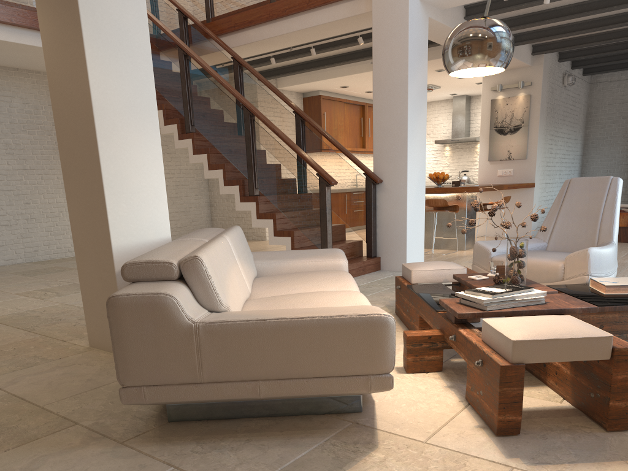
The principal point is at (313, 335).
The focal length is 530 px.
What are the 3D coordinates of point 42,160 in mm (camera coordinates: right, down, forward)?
(-4300, -2754, 8452)

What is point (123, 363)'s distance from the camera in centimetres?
209

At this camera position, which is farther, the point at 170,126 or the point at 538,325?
the point at 170,126

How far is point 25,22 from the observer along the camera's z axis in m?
6.62

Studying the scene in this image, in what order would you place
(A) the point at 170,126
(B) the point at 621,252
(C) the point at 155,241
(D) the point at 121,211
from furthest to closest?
(B) the point at 621,252, (A) the point at 170,126, (C) the point at 155,241, (D) the point at 121,211

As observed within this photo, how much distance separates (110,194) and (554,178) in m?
9.05

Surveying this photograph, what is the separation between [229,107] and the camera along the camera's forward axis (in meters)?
6.06

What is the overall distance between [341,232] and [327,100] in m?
5.44

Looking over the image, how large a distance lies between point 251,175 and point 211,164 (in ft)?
2.15

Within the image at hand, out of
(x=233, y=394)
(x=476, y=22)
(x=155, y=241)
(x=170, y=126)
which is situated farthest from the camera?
(x=170, y=126)

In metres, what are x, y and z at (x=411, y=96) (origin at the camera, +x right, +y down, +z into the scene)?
(1.05, -2.58, 5.78)

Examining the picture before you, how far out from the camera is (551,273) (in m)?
3.86

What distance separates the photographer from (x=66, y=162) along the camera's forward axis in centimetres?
332

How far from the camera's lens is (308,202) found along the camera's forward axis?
5697 millimetres

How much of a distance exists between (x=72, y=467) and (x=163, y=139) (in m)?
9.31

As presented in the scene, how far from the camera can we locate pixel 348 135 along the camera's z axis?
11.5 meters

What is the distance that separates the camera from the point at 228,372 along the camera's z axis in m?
2.11

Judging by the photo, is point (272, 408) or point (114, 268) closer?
point (272, 408)

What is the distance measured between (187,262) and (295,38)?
592 centimetres

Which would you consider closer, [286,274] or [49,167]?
[286,274]

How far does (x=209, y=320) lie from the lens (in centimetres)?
209

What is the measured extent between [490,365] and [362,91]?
33.0 feet

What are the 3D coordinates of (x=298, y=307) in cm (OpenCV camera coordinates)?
(-8, -14, 268)
